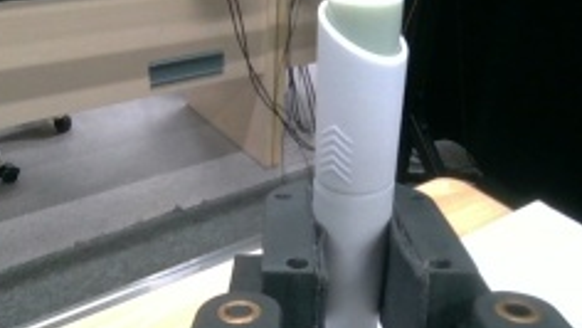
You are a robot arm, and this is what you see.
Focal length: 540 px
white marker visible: yep
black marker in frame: nope
